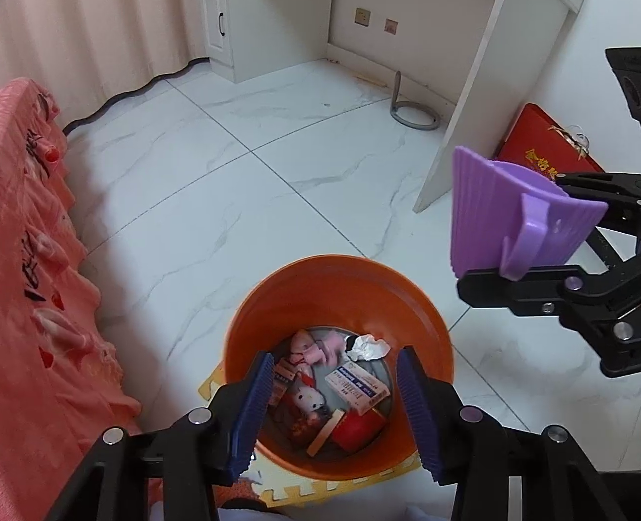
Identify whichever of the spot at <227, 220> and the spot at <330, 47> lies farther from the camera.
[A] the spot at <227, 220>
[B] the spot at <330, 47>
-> B
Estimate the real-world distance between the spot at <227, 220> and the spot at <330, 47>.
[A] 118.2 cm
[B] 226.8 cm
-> A
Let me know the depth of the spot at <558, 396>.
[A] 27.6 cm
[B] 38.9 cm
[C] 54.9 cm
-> C
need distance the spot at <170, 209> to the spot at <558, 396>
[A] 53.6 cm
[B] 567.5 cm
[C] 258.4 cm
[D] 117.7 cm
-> D
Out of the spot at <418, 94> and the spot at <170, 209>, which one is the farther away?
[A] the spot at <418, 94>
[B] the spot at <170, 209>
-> A
